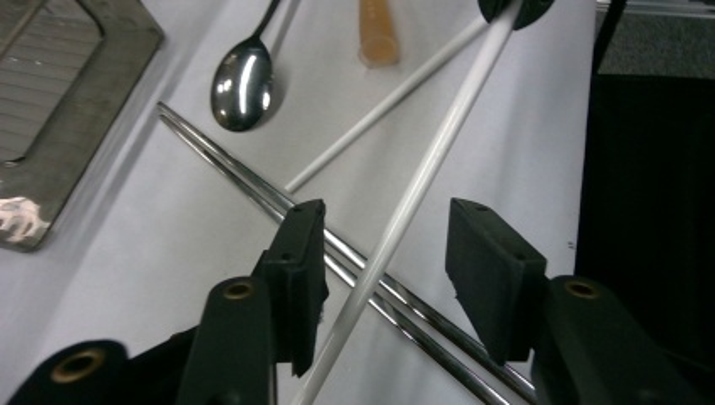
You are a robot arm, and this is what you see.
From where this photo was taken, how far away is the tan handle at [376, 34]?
18.8 centimetres.
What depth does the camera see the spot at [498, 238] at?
7.9 centimetres.
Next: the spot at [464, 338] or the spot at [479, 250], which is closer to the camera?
The spot at [479, 250].
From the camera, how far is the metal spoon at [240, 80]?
19.6 centimetres.
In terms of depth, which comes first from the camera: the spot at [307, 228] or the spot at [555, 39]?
The spot at [307, 228].
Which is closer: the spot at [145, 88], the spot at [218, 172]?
The spot at [218, 172].
